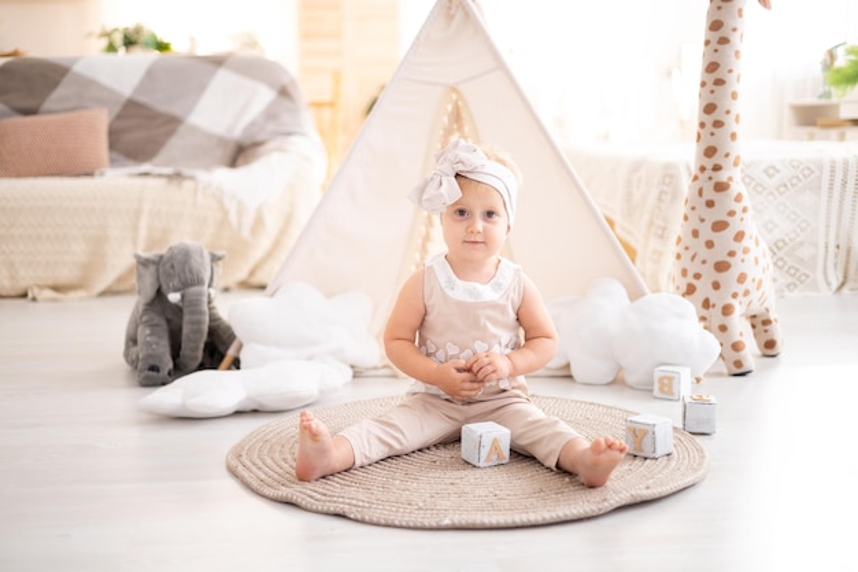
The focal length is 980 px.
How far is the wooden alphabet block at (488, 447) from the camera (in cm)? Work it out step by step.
Edges: (460, 444), (510, 444)
Physical span: about 8.4 cm
Apparent span = 510 - 460 = 50 px
Distance from the camera = focal length * physical span / apparent span = 980 * 8.4 / 50 = 164.6 cm
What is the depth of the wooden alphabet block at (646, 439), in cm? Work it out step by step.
Edges: (625, 436), (673, 436)
Physical span: about 8.3 cm
Apparent span = 673 - 625 = 48 px
Distance from the camera = focal length * physical span / apparent span = 980 * 8.3 / 48 = 169.5 cm
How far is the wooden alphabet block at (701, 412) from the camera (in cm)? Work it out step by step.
Edges: (699, 394), (699, 435)
Physical span: about 7.6 cm
Apparent span = 435 - 394 = 41 px
Distance from the camera = focal length * physical span / apparent span = 980 * 7.6 / 41 = 181.7 cm
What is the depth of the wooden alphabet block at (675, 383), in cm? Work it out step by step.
Edges: (653, 382), (692, 382)
Physical span: about 8.7 cm
Apparent span = 692 - 653 = 39 px
Distance from the camera = focal length * physical span / apparent span = 980 * 8.7 / 39 = 218.6 cm
